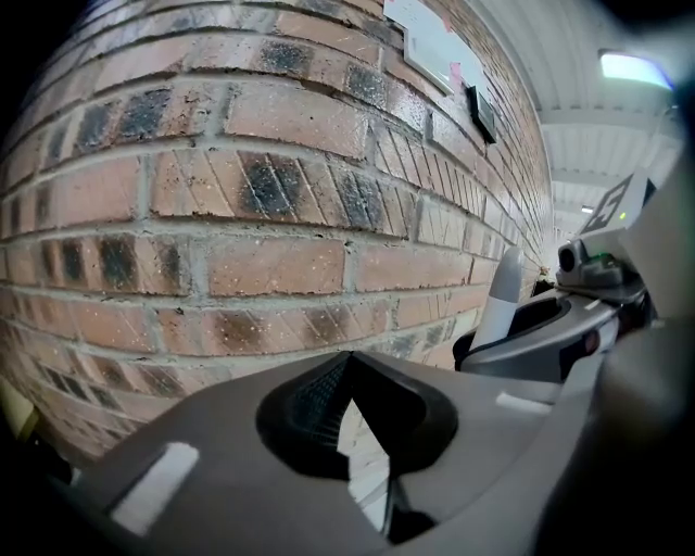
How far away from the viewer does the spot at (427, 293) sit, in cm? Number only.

21.9

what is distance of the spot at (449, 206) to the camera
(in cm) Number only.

19.3

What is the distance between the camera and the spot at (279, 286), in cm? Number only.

12.8

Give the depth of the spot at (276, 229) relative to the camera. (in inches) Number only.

4.5

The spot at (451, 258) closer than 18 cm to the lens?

No.

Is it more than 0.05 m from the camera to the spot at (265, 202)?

Yes.

